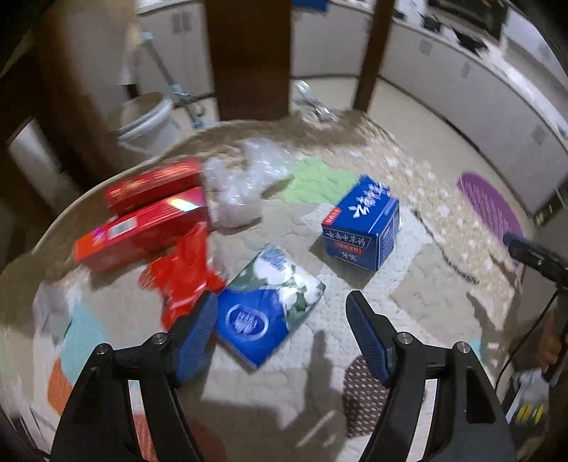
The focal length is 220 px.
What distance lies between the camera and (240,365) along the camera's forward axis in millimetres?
137

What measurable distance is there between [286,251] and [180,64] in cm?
139.1

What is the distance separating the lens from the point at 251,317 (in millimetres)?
132

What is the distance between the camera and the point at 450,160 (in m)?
1.04

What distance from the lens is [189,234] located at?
16.9 cm

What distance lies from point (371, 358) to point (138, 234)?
0.592ft

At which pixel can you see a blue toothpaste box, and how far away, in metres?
(362,222), 0.153 metres

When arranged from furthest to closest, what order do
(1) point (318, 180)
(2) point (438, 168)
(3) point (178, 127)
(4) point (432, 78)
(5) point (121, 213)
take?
(4) point (432, 78), (2) point (438, 168), (3) point (178, 127), (1) point (318, 180), (5) point (121, 213)

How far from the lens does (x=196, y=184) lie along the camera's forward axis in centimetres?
17.4

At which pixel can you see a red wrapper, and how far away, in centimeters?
(185, 270), 15.3 centimeters

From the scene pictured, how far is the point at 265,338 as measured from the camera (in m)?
0.13

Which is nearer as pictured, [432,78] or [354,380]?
[354,380]

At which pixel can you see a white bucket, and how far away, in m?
(146, 121), 0.509 m

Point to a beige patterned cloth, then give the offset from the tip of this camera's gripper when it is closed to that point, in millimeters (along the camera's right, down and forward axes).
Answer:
(355, 149), offset (99, -152, 136)

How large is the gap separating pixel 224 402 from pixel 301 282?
10.8 centimetres

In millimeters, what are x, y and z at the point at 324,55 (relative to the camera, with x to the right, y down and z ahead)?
(332, -1439, 1273)

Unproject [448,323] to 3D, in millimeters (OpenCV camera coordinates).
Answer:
(156, 82, 150)

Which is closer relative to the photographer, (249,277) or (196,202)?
(249,277)

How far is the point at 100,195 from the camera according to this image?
6.09 inches

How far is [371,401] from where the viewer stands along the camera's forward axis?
121mm

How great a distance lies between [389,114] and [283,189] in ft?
4.87

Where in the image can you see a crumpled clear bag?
(241, 181)
